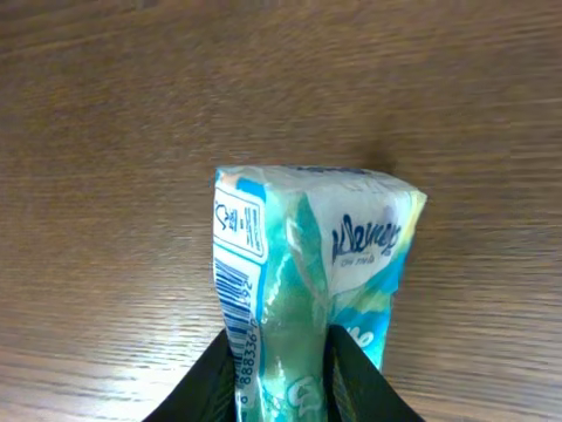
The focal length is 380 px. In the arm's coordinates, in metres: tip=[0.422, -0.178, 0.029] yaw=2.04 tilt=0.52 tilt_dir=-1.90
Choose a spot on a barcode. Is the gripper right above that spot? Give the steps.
Barcode: at (233, 307)
Spot straight below the gripper: (282, 346)
Error right in the image ≈ -0.003 m
Error up in the image ≈ 0.015 m
Image right, in the arm's axes = (cos(yaw), sin(yaw)) = (cos(2.04), sin(2.04)) = (-0.452, 0.892)
Image up, in the arm's axes = (-sin(yaw), cos(yaw)) = (-0.892, -0.452)
Move = error right × image right + error up × image up = -0.003 × (-0.452, 0.892) + 0.015 × (-0.892, -0.452) = (-0.012, -0.009) m
Goal = tip + move = (0.422, -0.178) + (-0.012, -0.009) = (0.410, -0.187) m
Distance to move = √((-0.012)² + (-0.009)²) = 0.015 m
Lined up (within 0.02 m)? 0.015 < 0.02, so yes
